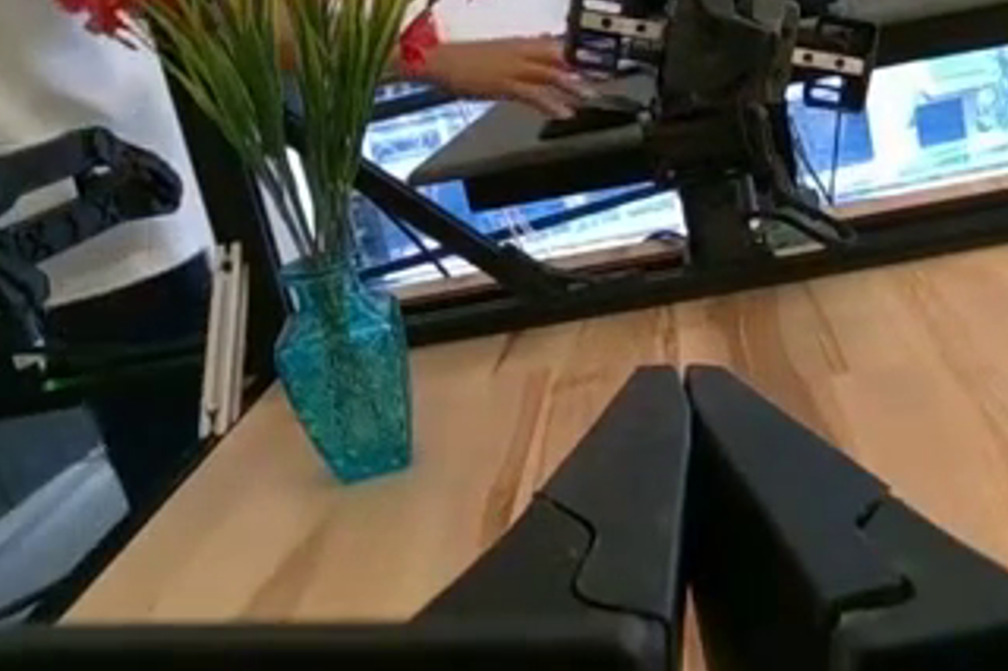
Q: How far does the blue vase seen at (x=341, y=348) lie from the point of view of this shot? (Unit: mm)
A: Approximately 556 mm
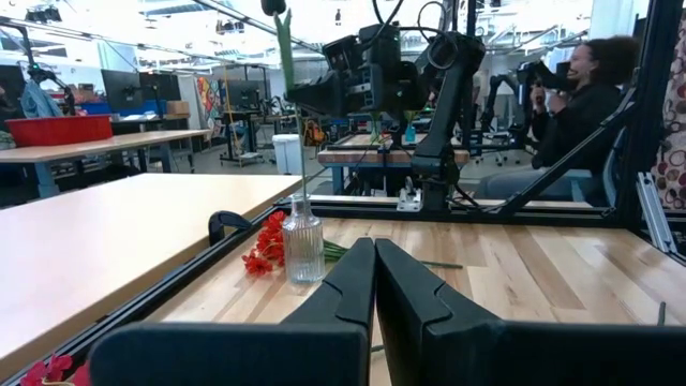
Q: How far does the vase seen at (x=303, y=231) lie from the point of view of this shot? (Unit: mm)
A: Approximately 475 mm
